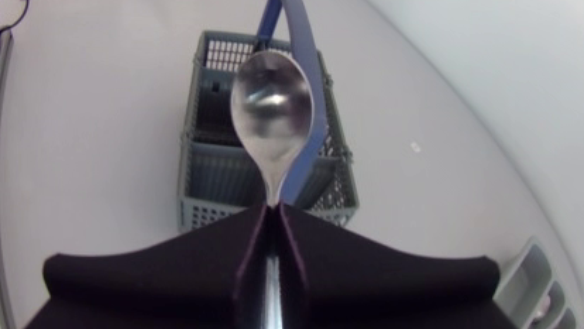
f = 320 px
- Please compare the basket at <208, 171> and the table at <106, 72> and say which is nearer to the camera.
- the basket
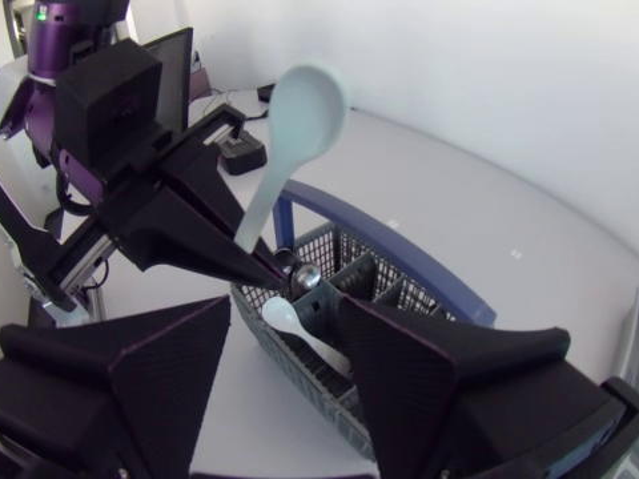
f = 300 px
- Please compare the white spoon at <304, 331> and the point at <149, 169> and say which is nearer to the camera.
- the point at <149, 169>
